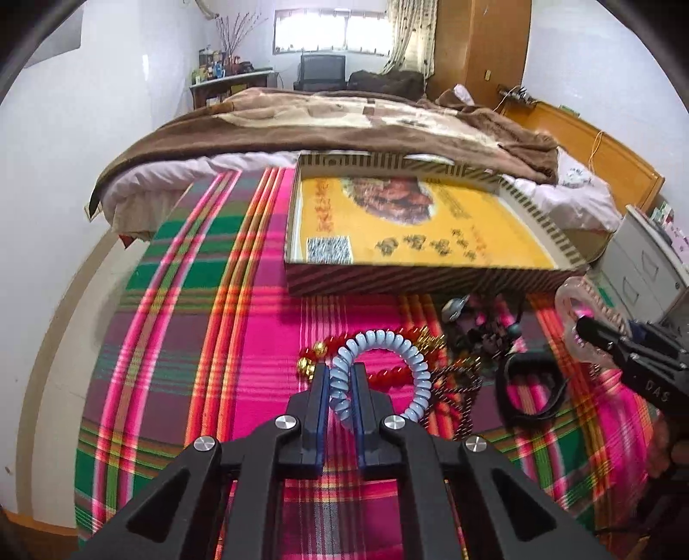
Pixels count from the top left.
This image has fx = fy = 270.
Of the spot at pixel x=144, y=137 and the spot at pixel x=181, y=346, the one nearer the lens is the spot at pixel x=181, y=346.
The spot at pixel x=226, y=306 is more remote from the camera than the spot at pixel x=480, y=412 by 4.5 centimeters.
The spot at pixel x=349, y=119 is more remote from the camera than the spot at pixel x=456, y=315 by 61.9 centimeters.
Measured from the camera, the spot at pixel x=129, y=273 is 89.8 centimeters away.
